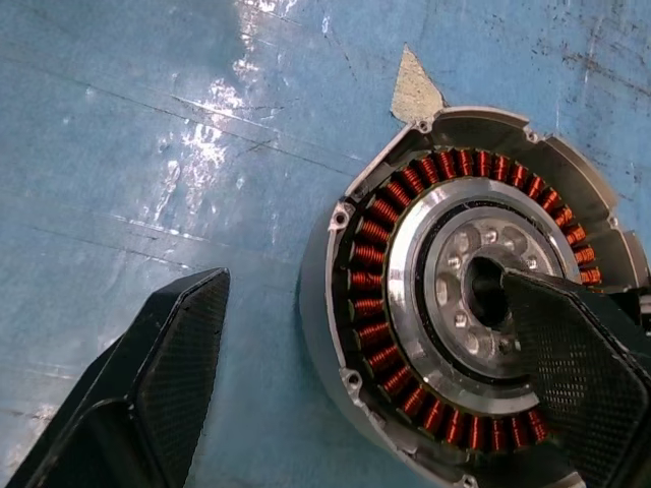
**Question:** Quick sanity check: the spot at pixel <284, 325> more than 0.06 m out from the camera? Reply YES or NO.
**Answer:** YES

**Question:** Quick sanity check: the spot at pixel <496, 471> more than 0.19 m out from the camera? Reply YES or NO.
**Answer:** NO

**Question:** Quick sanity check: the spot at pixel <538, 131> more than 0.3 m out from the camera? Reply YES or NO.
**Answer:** NO

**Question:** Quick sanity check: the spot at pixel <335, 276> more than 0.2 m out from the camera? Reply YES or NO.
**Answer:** NO

